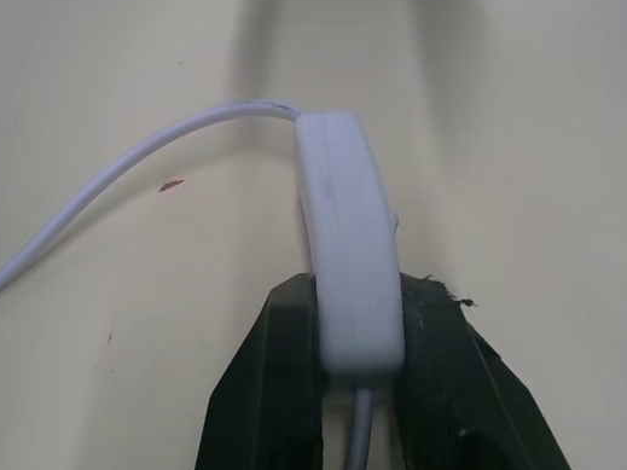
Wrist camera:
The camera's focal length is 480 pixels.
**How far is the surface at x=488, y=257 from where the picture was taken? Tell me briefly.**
Roughly 11.6 cm.

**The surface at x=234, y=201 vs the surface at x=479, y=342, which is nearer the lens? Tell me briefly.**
The surface at x=479, y=342 is closer.

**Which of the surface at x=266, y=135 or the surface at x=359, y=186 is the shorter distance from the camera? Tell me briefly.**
the surface at x=359, y=186

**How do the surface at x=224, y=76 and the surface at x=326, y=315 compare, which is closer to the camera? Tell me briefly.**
Going with the surface at x=326, y=315.

